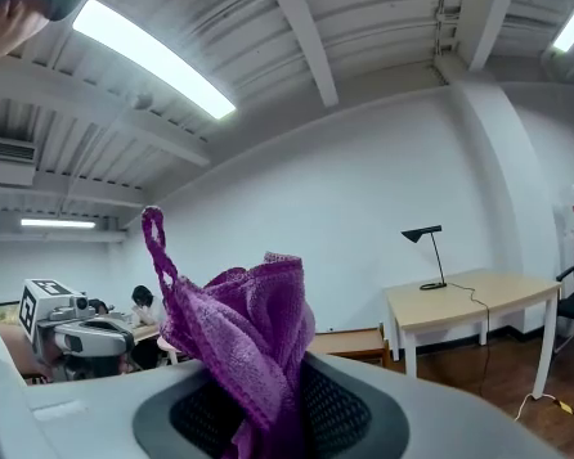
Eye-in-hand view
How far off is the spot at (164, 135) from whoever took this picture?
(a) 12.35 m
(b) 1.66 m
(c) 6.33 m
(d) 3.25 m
b

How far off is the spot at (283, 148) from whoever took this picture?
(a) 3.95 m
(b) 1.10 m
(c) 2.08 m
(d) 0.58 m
c

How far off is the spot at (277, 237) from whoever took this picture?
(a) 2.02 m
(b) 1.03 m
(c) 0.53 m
a

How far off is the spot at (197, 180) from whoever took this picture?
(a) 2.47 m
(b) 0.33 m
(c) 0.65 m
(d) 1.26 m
a

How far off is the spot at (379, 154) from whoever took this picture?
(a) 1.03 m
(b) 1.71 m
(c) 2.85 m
b

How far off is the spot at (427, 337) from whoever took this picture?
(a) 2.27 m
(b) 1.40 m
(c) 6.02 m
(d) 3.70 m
b

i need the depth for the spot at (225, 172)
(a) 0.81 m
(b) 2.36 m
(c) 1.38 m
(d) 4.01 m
b

